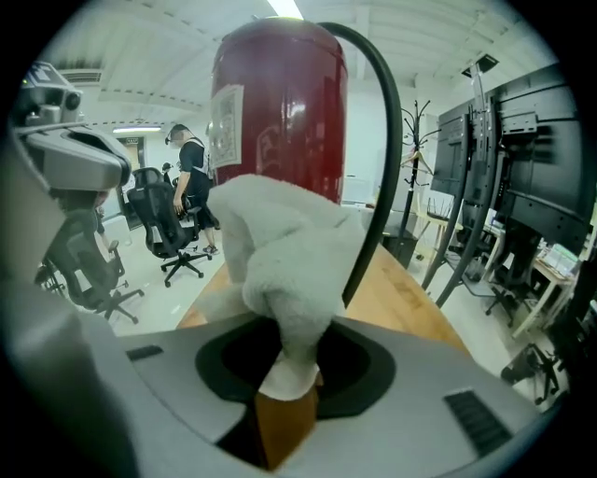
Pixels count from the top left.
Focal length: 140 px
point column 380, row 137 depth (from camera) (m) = 1.726
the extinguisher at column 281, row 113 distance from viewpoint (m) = 0.069
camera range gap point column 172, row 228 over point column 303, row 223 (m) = 0.995
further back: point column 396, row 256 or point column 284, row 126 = point column 396, row 256
